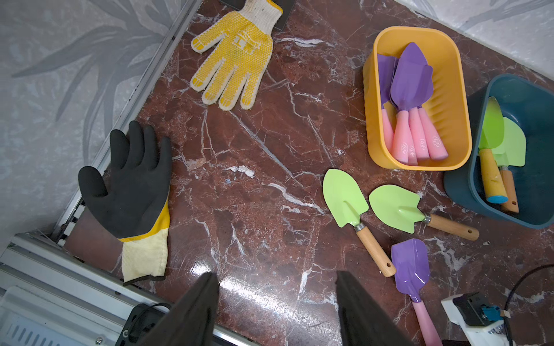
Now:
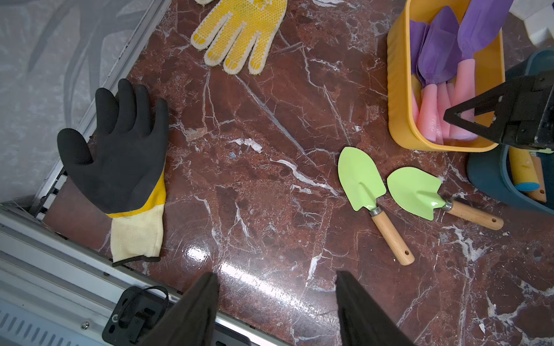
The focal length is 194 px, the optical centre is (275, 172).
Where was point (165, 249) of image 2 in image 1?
[169, 268]
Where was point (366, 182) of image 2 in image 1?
[349, 200]
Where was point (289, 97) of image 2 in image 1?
[277, 127]
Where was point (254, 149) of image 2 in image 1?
[247, 175]
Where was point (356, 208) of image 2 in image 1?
[341, 225]
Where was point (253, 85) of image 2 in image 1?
[245, 119]
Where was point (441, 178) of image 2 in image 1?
[420, 193]
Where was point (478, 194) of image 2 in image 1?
[456, 206]
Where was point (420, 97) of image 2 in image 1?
[394, 122]
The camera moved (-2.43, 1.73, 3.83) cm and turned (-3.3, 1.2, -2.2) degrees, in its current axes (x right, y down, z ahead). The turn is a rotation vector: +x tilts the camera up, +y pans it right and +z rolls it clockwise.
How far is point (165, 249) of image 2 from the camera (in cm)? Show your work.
In image 1: (169, 268)
Lens distortion: small
Corrected for the turn = (169, 268) rotated by (3.3, -1.2, 2.2) degrees = (163, 251)
Disparity in x = 163 - 165 = -2 px, too small to triangulate
Depth ≈ 29.1 cm
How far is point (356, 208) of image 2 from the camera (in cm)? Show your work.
In image 1: (341, 225)
Lens distortion: small
Corrected for the turn = (341, 225) rotated by (3.3, -1.2, 2.2) degrees = (334, 215)
Disparity in x = 334 - 356 = -22 px
Pixels from centre = 334 - 275 = 59 px
Depth = (focal length × move right - pixels from centre × move ahead) / disparity = (194 × (-2.43) - 59 × 3.83) / (-22) = (-471.42 - 225.97) / (-22) = -697.39 / (-22) = 31.7 cm
